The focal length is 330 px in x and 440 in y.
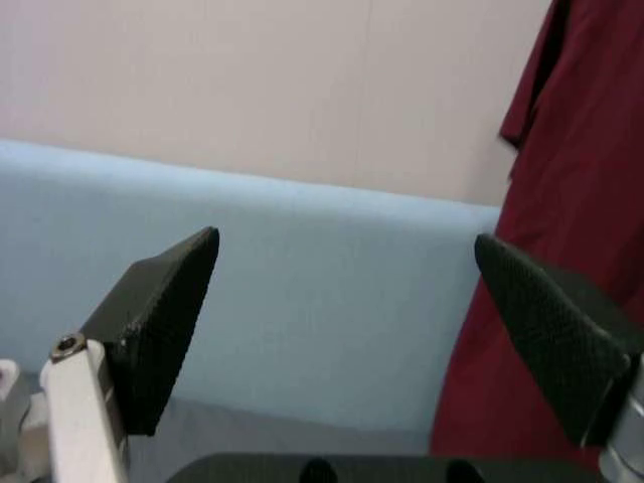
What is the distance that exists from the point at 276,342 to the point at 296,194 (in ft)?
0.80

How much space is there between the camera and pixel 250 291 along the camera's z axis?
0.68 m

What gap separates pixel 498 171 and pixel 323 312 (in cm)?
46.8

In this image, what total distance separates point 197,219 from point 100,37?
1.222ft

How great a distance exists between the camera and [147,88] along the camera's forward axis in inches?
28.19

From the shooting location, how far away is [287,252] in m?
0.67

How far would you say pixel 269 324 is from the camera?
27.47 inches

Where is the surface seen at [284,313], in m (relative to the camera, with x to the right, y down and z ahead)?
(-0.075, 0.112, 0.693)

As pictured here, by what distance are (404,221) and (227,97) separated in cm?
43.1

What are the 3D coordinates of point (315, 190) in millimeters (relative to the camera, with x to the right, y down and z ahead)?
(-9, -80, 674)

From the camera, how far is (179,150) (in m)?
0.74

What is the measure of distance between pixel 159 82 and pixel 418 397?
77.3 centimetres

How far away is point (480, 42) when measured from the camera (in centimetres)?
68.5

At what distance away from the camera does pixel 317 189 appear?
67.4cm

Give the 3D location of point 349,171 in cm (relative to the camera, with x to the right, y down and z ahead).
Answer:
(6.9, -12.3, 75.2)

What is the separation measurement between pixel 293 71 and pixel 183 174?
0.28 metres

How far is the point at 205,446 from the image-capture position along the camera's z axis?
0.61 meters

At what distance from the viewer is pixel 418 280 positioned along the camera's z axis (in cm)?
67.1
